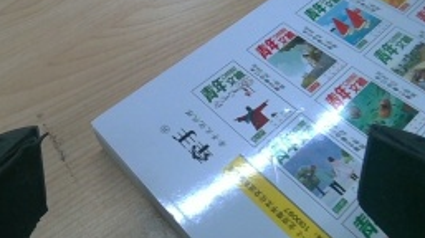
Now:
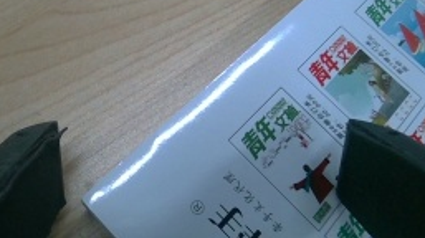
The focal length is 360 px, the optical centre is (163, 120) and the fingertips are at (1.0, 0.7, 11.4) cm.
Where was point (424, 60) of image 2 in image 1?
[351, 39]
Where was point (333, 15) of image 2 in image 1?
[277, 16]
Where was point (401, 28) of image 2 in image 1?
[333, 21]
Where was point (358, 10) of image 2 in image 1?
[298, 12]
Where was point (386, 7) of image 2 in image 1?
[321, 8]
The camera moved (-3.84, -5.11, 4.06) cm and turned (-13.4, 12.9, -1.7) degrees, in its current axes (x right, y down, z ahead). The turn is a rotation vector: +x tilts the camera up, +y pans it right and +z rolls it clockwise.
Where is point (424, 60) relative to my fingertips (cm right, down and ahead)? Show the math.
In image 1: (351, 39)
Lens distortion: small
With the camera's turn undone = (351, 39) rotated by (13.4, -12.9, 1.7) degrees = (271, -40)
Disparity in x = 271 - 424 = -153 px
Pixels from centre = 271 - 163 = 108 px
Depth = (focal length * move right - pixels from centre * move ahead) / disparity = (360 * (-3.84) - 108 * 4.06) / (-153) = (-1382.4 - 438.48) / (-153) = -1820.88 / (-153) = 11.9 cm
Right of the camera = (x - centre x) * depth / focal length = (424 - 163) * 11.9 / 360 = 8.6 cm
Down from the camera = (y - centre y) * depth / focal length = (60 - 120) * 11.9 / 360 = -2.0 cm
From the fingertips = (right, down, depth) - fingertips = (8.6, -2.0, 11.9) - (1.0, 0.7, 11.4) = (7.6, -2.7, 0.5) cm
If I closed now, would that point be between the fingertips? no
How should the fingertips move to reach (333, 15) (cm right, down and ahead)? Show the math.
In image 1: (277, 16)
Lens distortion: small
With the camera's turn undone = (277, 16) rotated by (13.4, -12.9, 1.7) degrees = (203, -74)
Disparity in x = 203 - 333 = -130 px
Pixels from centre = 203 - 163 = 40 px
Depth = (focal length * move right - pixels from centre * move ahead) / disparity = (360 * (-3.84) - 40 * 4.06) / (-130) = (-1382.4 - 162.4) / (-130) = -1544.8 / (-130) = 11.9 cm
Right of the camera = (x - centre x) * depth / focal length = (333 - 163) * 11.9 / 360 = 5.6 cm
Down from the camera = (y - centre y) * depth / focal length = (15 - 120) * 11.9 / 360 = -3.5 cm
From the fingertips = (right, down, depth) - fingertips = (5.6, -3.5, 11.9) - (1.0, 0.7, 11.4) = (4.6, -4.2, 0.5) cm
If I closed now, would that point be between the fingertips? no
